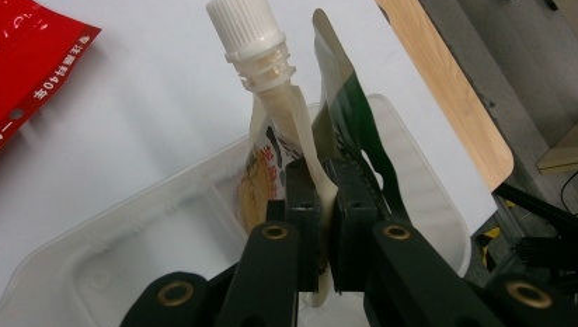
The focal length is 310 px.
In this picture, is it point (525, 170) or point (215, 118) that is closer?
point (215, 118)

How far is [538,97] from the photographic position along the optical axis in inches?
53.79

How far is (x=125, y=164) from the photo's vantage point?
0.220 metres

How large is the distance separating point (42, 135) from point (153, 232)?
0.099m

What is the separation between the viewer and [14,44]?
0.208 meters

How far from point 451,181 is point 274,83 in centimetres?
29.1

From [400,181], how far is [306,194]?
14.5cm

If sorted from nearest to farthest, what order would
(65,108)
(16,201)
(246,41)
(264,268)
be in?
(264,268)
(246,41)
(16,201)
(65,108)

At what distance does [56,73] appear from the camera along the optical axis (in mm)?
204

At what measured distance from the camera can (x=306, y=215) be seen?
0.077 meters

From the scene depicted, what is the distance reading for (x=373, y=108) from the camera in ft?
0.652

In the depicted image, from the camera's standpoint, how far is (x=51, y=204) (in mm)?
201

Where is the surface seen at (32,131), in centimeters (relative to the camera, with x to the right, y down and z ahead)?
(-17.4, -2.2, 20.7)

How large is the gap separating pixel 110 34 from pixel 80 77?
0.042 metres

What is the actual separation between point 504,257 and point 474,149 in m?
1.060

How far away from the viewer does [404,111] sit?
315 millimetres

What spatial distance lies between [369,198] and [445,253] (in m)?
0.155

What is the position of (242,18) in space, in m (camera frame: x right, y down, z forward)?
(-0.012, -0.038, 0.080)

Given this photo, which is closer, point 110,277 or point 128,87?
point 110,277

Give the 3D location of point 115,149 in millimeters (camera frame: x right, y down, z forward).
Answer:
(-125, -10, 220)

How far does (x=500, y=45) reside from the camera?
1.359 meters

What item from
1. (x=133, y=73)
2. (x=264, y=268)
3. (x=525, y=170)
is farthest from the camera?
(x=525, y=170)

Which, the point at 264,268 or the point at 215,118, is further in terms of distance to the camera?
the point at 215,118
